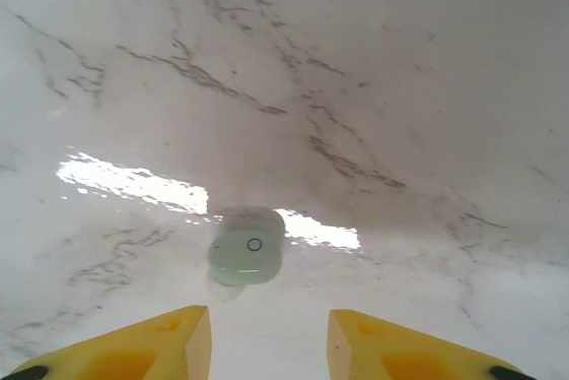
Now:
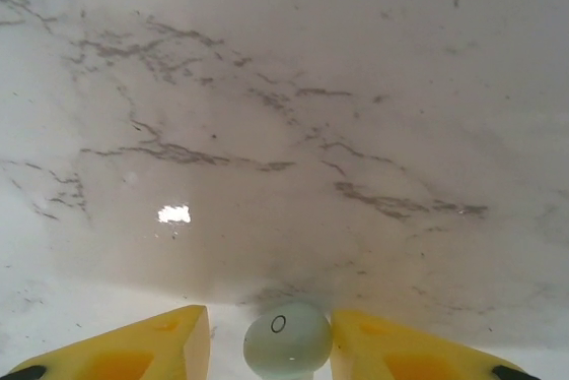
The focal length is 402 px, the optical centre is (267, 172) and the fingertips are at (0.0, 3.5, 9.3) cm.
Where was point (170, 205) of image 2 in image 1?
[176, 117]
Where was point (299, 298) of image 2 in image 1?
[250, 221]
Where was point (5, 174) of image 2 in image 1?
[34, 43]
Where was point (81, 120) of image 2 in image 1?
[128, 21]
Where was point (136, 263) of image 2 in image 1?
[124, 157]
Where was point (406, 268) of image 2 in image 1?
[337, 216]
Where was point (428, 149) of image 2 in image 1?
[381, 132]
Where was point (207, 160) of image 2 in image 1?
[221, 88]
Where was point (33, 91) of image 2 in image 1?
out of view
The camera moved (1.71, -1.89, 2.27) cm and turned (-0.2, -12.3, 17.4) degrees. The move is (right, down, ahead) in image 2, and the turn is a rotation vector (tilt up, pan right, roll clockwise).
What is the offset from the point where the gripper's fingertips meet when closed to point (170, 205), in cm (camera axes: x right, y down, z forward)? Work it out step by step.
Match in image 1: (176, 117)
Lens distortion: small
Without the rotation = (176, 117) rotated by (0.2, 12.3, -17.4) degrees = (250, 133)
Disparity in x = 250 - 170 = 80 px
Pixels from centre = 250 - 267 = -17 px
Depth = (focal length · move right - pixels from centre · move ahead) / disparity = (402 · 1.71 - (-17) · 2.27) / 80 = (687.42 - (-38.59)) / 80 = 726.01 / 80 = 9.1 cm
Right of the camera = (x - centre x) · depth / focal length = (170 - 267) · 9.1 / 402 = -2.2 cm
Down from the camera = (y - centre y) · depth / focal length = (205 - 172) · 9.1 / 402 = 0.7 cm
Offset = (right, down, depth) - fingertips = (-2.2, 0.7, 9.1) - (0.0, 3.5, 9.3) = (-2.2, -2.8, -0.2) cm
Between the fingers? no
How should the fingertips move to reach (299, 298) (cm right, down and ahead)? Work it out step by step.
Match in image 1: (250, 221)
Lens distortion: small
Without the rotation = (250, 221) rotated by (0.2, 12.3, -17.4) degrees = (351, 210)
Disparity in y = 210 - 298 = -88 px
Pixels from centre = 210 - 172 = 38 px
Depth = (focal length · move down - pixels from centre · move ahead) / disparity = (402 · (-1.89) - 38 · 2.27) / (-88) = (-759.78 - 86.26) / (-88) = -846.04 / (-88) = 9.6 cm
Right of the camera = (x - centre x) · depth / focal length = (299 - 267) · 9.6 / 402 = 0.8 cm
Down from the camera = (y - centre y) · depth / focal length = (298 - 172) · 9.6 / 402 = 3.0 cm
Offset = (right, down, depth) - fingertips = (0.8, 3.0, 9.6) - (0.0, 3.5, 9.3) = (0.8, -0.5, 0.3) cm
Between the fingers? maybe
